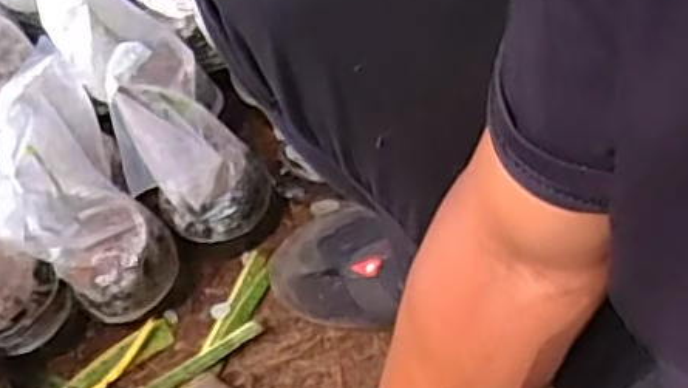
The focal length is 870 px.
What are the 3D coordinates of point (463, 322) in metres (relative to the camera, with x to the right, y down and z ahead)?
(0.055, 0.060, 0.403)

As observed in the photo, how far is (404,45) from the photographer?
0.365 meters

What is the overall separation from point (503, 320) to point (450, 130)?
0.089m

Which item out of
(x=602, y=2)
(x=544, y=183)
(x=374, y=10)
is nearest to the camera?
(x=602, y=2)

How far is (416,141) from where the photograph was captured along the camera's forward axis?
15.29 inches

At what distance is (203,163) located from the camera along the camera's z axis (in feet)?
2.053

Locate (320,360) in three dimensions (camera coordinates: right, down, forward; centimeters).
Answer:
(-1.9, 14.0, 73.4)

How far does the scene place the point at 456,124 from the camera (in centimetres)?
38.6

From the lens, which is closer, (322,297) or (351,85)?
(351,85)

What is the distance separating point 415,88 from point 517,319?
0.113m

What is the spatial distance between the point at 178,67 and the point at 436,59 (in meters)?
0.410

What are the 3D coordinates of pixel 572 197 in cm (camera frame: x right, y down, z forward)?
(8.5, 0.1, 32.2)

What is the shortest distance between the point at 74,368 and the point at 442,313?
0.453m

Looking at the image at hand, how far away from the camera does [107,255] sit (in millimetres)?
678

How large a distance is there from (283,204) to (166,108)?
209 mm

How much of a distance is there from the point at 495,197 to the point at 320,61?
9.1 centimetres

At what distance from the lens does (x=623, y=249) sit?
331 mm

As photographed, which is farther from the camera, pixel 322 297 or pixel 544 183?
pixel 322 297

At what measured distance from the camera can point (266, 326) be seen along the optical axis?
75.4 centimetres

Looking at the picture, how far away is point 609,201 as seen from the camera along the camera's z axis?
31.7 cm

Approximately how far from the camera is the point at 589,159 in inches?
12.18

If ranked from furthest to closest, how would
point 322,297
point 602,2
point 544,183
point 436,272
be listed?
point 322,297
point 436,272
point 544,183
point 602,2

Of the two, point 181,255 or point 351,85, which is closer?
point 351,85
